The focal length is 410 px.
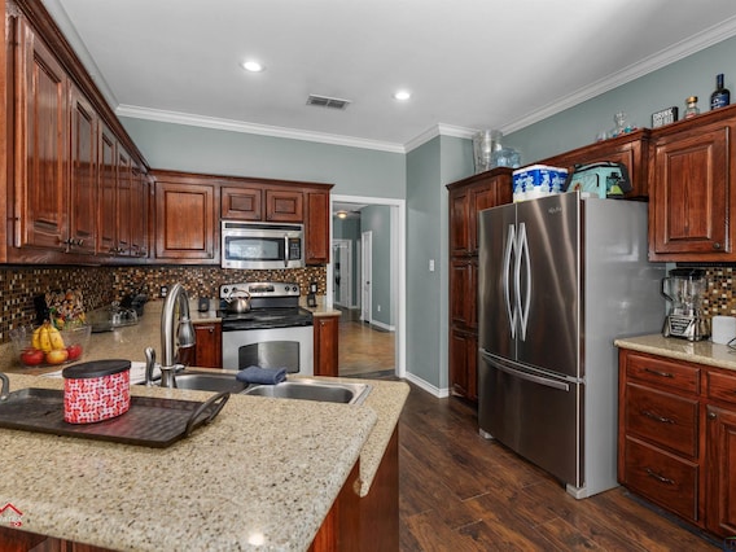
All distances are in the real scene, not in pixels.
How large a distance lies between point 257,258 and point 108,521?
3478 mm

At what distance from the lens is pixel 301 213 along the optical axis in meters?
4.01

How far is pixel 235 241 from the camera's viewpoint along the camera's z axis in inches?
149

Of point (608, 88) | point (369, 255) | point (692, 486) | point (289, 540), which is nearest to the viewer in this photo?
point (289, 540)

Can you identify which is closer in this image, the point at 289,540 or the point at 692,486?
the point at 289,540

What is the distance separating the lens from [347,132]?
429 cm

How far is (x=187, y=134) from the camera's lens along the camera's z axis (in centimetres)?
389

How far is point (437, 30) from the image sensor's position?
8.04 feet

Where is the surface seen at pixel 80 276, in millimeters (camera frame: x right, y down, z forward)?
(-2067, 5, 2922)

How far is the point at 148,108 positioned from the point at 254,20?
1.87m

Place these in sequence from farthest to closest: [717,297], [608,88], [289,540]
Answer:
[608,88] > [717,297] > [289,540]

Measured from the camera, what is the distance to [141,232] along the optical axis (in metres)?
3.26

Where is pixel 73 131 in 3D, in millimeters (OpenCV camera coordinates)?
(-1259, -617, 1733)

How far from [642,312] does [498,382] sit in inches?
40.6

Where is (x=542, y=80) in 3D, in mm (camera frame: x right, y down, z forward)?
(1334, -1492, 3106)

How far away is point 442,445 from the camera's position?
3.05m

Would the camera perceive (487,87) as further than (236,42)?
Yes

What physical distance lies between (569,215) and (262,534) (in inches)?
94.4

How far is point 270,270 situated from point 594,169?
294 cm

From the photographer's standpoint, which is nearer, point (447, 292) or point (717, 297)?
point (717, 297)

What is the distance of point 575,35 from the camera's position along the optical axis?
2.50 meters

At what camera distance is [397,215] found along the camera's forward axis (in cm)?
483

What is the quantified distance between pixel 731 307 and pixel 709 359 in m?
0.65
